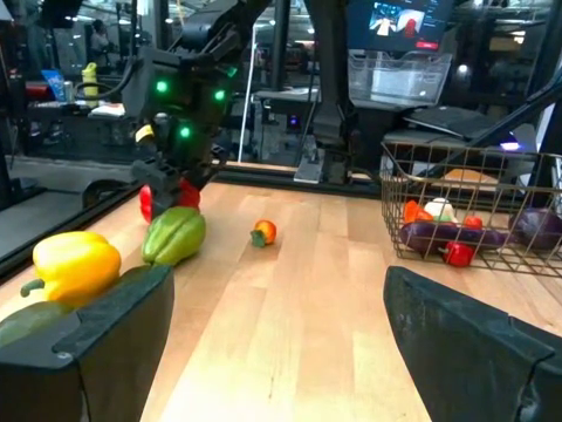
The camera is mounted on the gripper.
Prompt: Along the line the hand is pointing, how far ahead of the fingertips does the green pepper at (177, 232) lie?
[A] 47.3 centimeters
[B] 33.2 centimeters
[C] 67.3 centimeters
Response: B

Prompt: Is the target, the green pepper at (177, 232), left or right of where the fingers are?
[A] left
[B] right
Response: A

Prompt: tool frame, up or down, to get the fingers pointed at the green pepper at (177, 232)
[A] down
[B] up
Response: A

